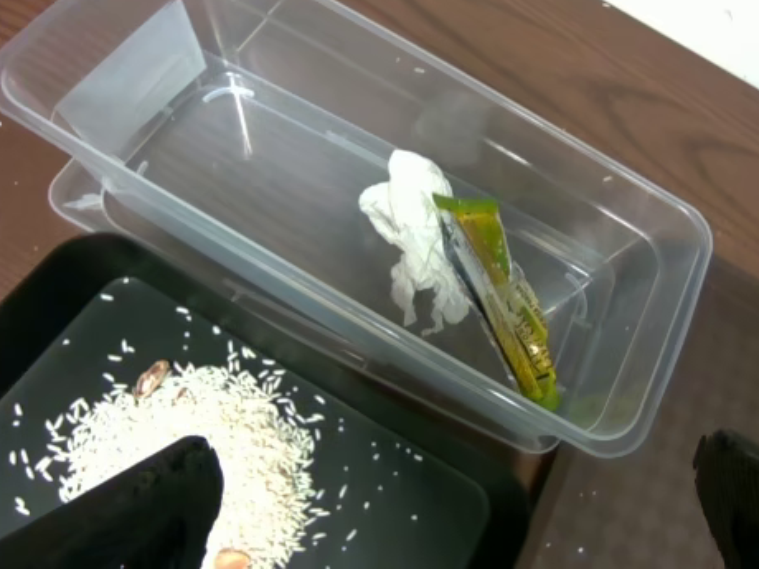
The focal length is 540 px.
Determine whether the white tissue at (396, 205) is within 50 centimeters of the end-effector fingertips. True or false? True
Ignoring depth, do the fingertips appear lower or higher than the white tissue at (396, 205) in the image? Lower
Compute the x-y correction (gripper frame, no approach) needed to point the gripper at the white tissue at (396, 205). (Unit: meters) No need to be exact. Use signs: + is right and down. [-0.03, 0.03]
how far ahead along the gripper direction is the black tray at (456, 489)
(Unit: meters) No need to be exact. 0.14
